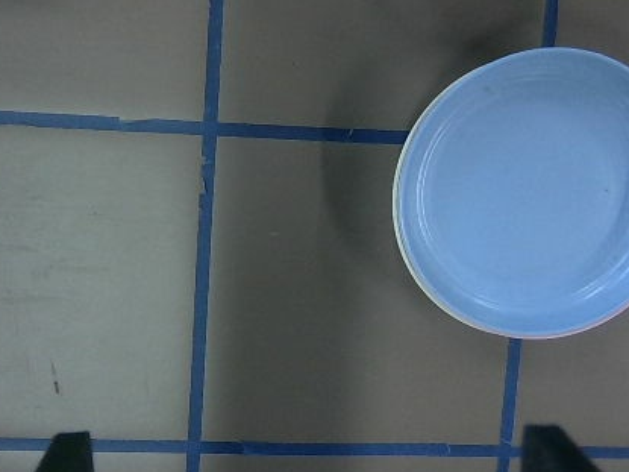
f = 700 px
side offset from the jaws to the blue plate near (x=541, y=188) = right 0.20 m
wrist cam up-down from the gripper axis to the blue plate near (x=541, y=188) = up 0.02 m
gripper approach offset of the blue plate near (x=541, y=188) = 0.36 m
